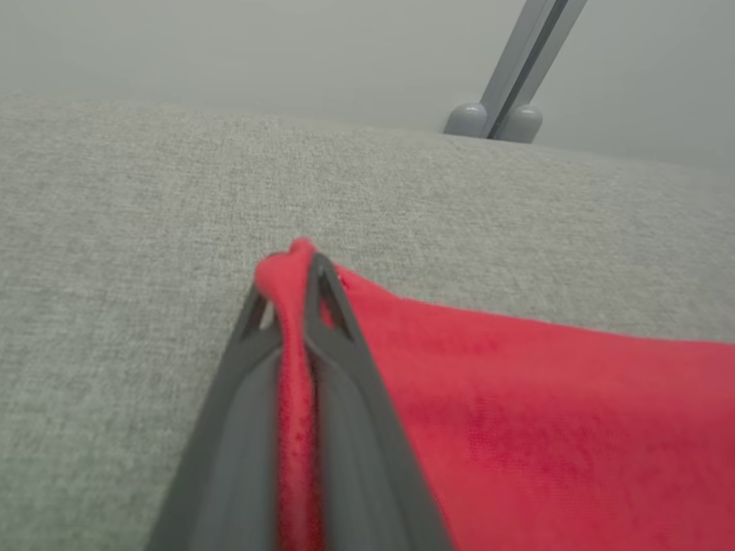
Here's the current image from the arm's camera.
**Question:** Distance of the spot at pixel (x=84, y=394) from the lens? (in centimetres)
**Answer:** That's 9.7 centimetres.

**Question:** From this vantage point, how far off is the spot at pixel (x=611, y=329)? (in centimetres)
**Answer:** That's 14.5 centimetres.

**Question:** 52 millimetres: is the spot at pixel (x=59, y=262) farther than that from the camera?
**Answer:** Yes

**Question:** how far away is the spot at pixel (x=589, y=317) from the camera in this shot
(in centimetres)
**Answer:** Close to 14.7 centimetres.

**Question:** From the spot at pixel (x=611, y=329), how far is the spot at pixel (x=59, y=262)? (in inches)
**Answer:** Estimated: 6.1 inches.

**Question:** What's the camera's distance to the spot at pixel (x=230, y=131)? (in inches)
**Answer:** 7.2 inches.

